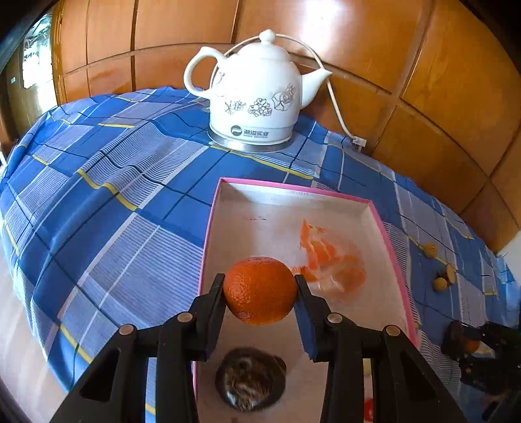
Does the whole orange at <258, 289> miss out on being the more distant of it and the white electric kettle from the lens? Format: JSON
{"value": "yes"}
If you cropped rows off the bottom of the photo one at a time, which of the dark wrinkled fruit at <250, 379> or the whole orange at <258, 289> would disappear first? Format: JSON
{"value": "the dark wrinkled fruit"}
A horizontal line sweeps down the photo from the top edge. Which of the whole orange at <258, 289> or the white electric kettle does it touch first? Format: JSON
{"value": "the white electric kettle"}
